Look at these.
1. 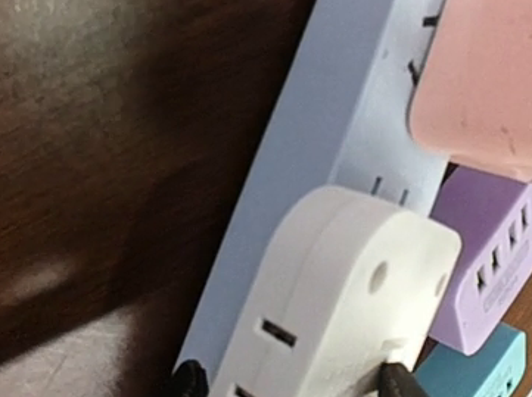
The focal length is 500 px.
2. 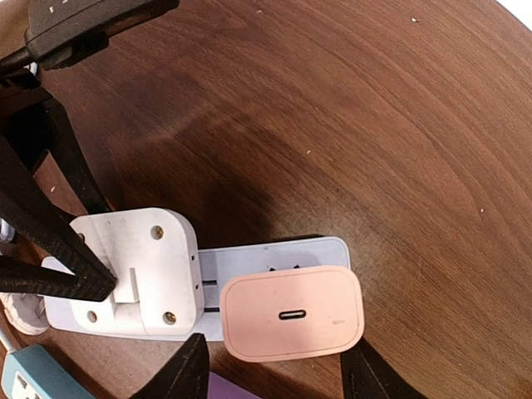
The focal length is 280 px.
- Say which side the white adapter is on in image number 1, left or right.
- Right.
